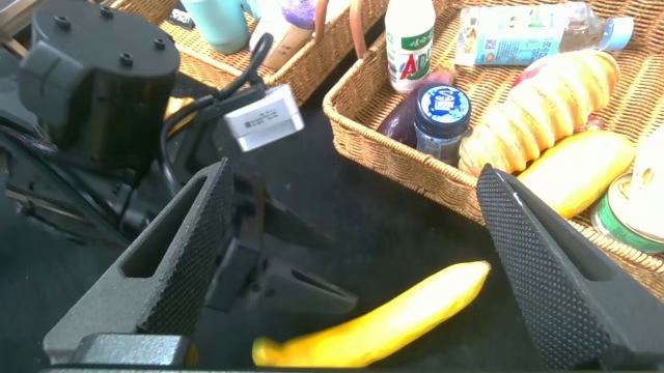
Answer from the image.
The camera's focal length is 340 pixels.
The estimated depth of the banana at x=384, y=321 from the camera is 0.280 meters.
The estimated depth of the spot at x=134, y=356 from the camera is 0.061 meters.
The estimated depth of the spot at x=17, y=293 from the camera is 0.396 meters.
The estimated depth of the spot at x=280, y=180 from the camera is 0.409 meters.
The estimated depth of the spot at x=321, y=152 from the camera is 0.417 meters.
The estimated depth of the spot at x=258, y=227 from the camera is 0.212 meters.
